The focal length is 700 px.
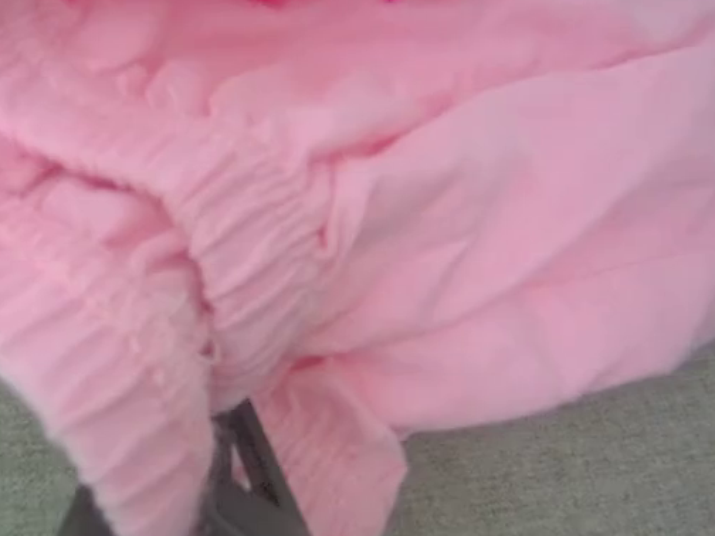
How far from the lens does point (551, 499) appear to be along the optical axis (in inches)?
5.76

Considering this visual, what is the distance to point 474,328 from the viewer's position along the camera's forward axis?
0.457ft

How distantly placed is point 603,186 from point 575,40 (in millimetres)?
55

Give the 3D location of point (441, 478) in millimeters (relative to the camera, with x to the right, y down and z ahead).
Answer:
(16, 41, 138)

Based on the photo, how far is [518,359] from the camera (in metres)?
0.140

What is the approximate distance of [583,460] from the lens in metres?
0.154

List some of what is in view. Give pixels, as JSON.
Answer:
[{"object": "gathered elastic band", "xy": [41, 275]}]

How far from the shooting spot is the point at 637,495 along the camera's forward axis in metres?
0.156

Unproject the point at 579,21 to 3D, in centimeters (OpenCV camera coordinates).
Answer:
(5.5, -6.3, 20.1)

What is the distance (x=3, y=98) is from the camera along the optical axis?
8.8 cm

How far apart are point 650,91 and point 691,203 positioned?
29 millimetres

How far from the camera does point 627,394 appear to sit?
168 millimetres

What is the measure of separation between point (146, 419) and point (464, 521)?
0.270 ft

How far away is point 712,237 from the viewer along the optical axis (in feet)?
0.590
